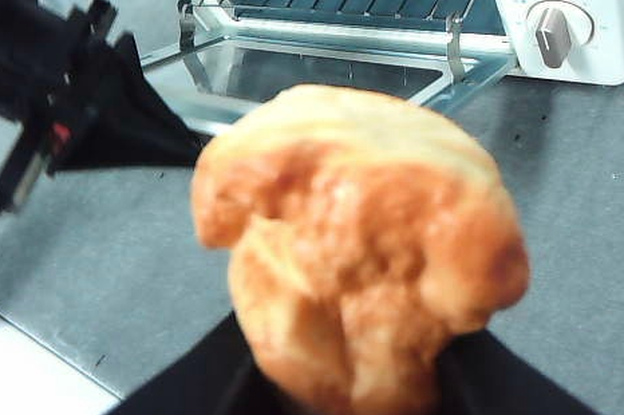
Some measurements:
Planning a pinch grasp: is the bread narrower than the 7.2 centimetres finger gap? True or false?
true
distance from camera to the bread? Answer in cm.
7.7 centimetres
